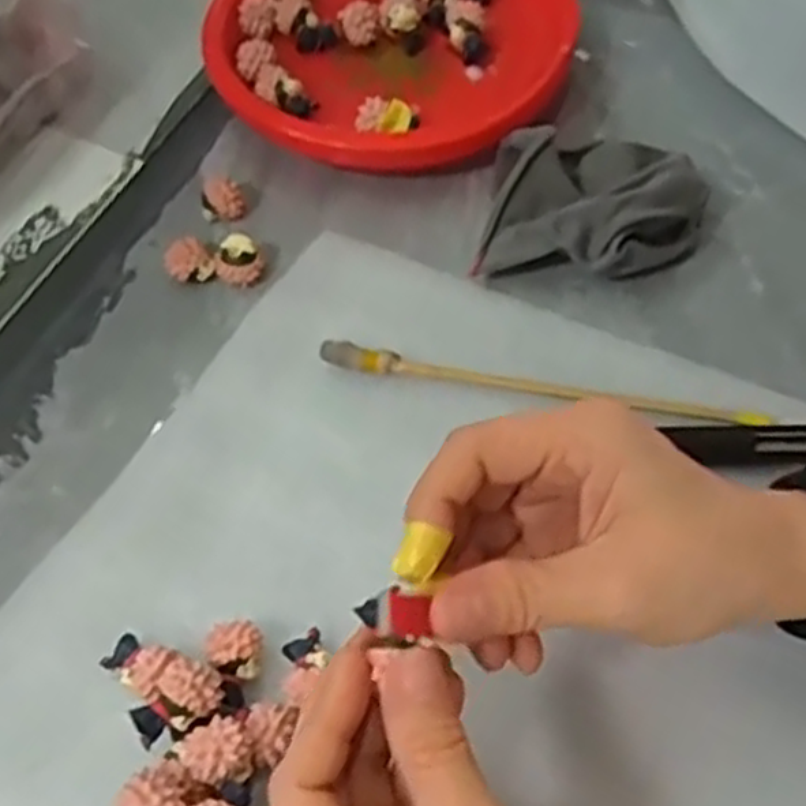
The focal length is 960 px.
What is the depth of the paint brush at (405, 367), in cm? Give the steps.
Edges: (321, 344), (774, 424)
Real span across the line of sight: about 18.8 cm
Span in the image = sqrt((774 - 321)^2 + (424 - 344)^2) = 460 px
Depth = focal length * real span / span in the image = 960 * 18.8 / 460 = 39.2 cm
